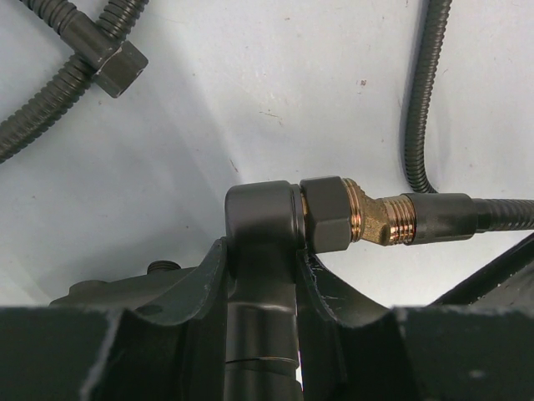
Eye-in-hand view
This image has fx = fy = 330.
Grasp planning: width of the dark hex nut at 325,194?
About 1.6 centimeters, judging by the image.

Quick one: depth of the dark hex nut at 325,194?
12.3 centimeters, roughly.

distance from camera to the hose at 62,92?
Its depth is about 14.8 centimeters.

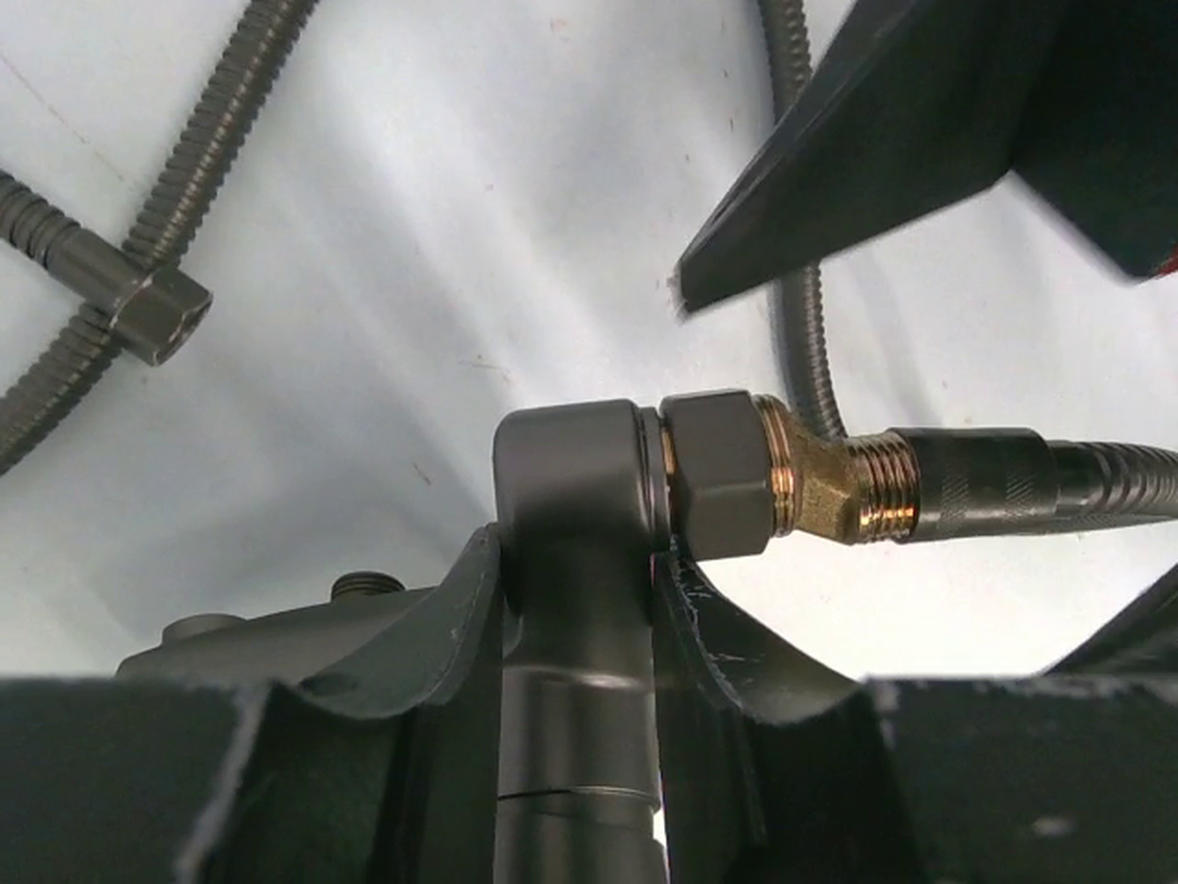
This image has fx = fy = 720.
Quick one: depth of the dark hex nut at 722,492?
11.9 centimeters, roughly.

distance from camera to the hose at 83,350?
Its depth is about 18.2 centimeters.

